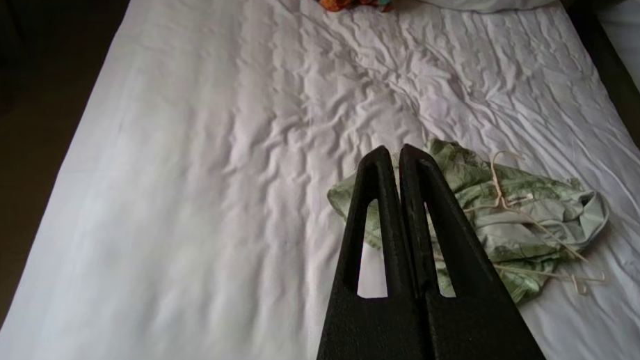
the bed at <222, 168> camera depth - 28.6 inches.
the surface at <552, 25> rearward offset from the light green flowered shirt at <522, 242> - 20.7 inches.
the surface at <126, 177> depth from viewpoint - 26.7 inches.
Euclidean the light green flowered shirt at <522, 242>–the bed at <222, 168> - 19.8 inches.
the surface at <558, 187> depth from viewpoint - 31.2 inches.
point-to-point distance the surface at <126, 177>–the surface at <49, 275> - 6.7 inches.
